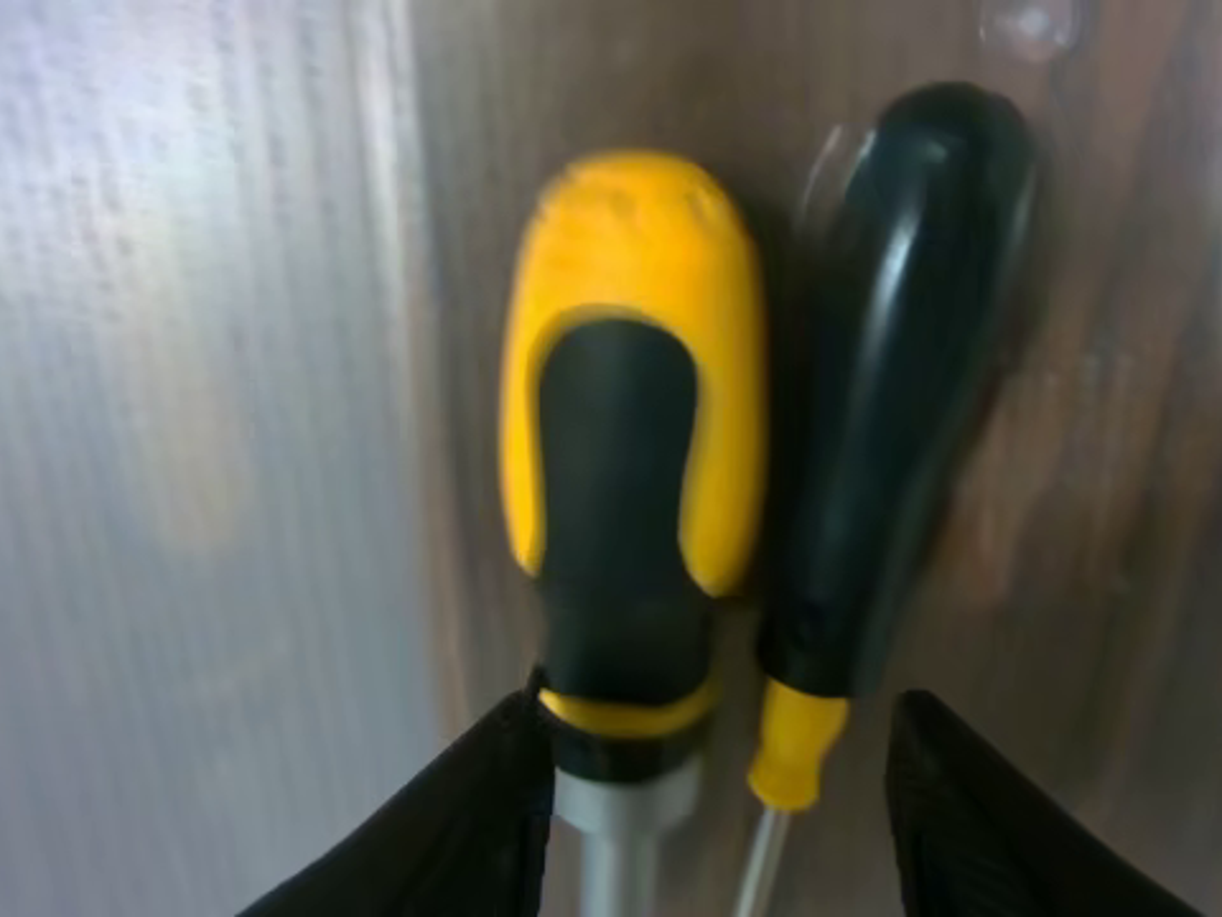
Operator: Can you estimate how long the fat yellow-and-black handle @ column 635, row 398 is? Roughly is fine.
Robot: 7 cm
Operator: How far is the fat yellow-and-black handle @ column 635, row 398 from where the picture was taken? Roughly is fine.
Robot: 9 cm
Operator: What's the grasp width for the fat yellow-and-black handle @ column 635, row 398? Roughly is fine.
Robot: 3 cm
